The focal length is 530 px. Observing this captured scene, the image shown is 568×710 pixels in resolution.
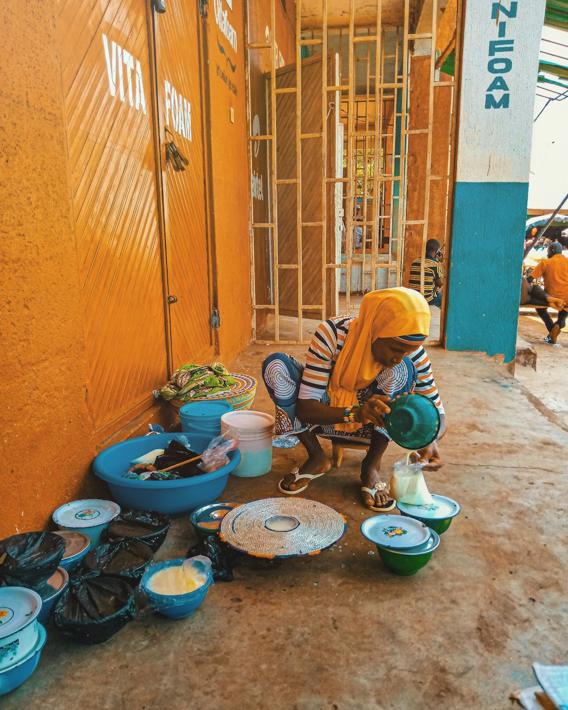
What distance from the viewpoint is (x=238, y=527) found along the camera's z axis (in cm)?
201

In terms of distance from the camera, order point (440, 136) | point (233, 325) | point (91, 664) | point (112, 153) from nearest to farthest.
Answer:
point (91, 664) < point (112, 153) < point (233, 325) < point (440, 136)

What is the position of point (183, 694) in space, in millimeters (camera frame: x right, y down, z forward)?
(-267, 905, 1410)

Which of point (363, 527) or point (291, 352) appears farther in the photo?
point (291, 352)

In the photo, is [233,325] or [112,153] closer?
[112,153]

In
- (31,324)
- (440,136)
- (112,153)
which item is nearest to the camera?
(31,324)

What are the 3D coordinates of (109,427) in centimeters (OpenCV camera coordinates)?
(-87, 36, 263)

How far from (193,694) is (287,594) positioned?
0.49 metres

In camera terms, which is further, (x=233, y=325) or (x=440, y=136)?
(x=440, y=136)

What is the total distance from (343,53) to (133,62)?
9014mm

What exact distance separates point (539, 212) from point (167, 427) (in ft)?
45.3

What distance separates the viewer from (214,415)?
2.83 meters

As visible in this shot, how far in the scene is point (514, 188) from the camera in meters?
5.19

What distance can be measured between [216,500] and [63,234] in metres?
1.31

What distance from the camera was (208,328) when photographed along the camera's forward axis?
14.7 ft

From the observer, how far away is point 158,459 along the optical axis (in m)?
2.38

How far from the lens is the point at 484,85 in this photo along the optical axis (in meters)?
5.07

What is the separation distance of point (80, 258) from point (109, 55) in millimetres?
1080

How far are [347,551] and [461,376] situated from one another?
2.99m

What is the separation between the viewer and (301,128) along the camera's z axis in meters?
6.03

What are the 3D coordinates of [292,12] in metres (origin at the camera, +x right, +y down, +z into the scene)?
(0.14, -5.51, 8.50)

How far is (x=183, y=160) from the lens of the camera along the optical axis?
360cm

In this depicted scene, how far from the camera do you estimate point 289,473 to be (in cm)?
278
